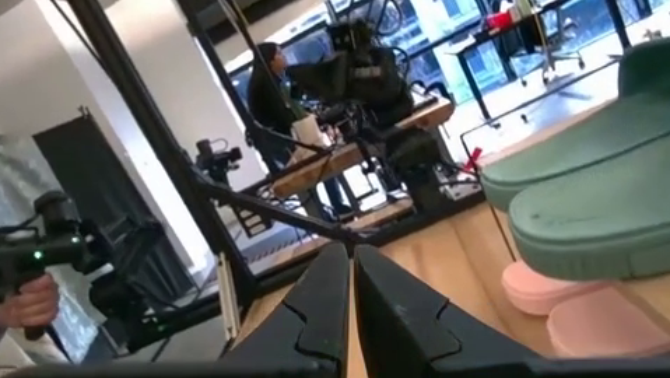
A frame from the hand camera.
In this image, the depth of the point at column 211, row 335 is roughly 0.76 m.
From the viewpoint of this photo, the point at column 439, row 332 is 0.07 m away.
The point at column 486, row 119 and the point at column 211, row 335 sit about 3.45 m from each other.
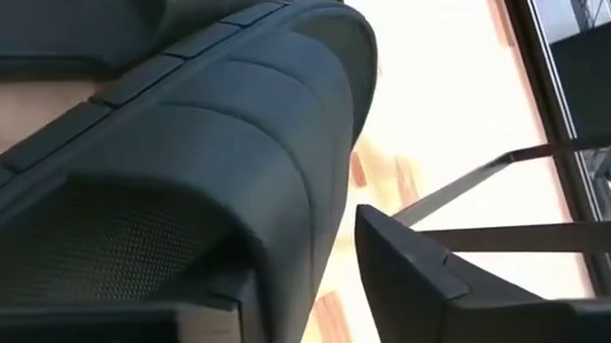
In this image, the depth of the point at column 221, row 237 is roughly 0.08 m.
From the viewpoint of this photo, the point at column 384, row 335 is 0.09 m away.
The point at column 221, row 237 and the point at column 384, row 335 sit about 0.04 m from each other.
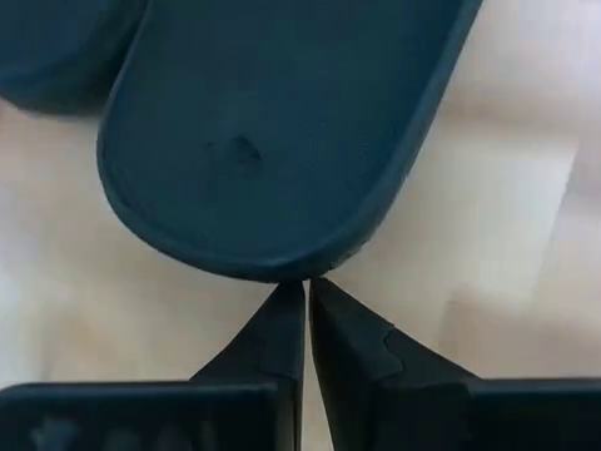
In this image, the depth of the point at column 352, row 173 is roughly 0.10 m.
From the viewpoint of this photo, the point at column 73, row 62 is 0.12 m away.
The point at column 352, row 173 and the point at column 73, row 62 sit about 0.09 m from each other.
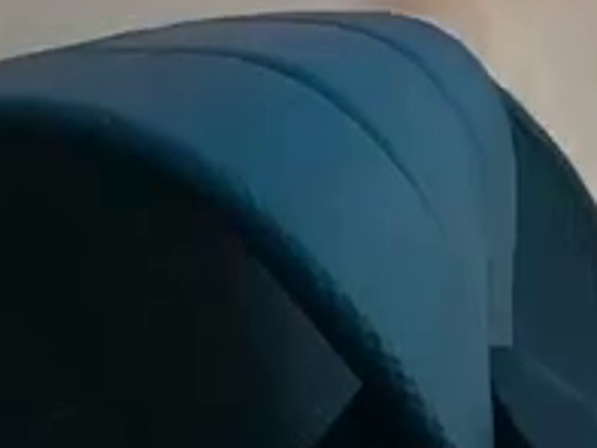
In this image, the depth of the point at column 543, row 119 is roughly 0.25 m.
From the viewpoint of this photo, the point at column 334, row 1 is 0.22 m away.
The point at column 543, row 119 and the point at column 371, row 376 sit about 0.19 m from each other.
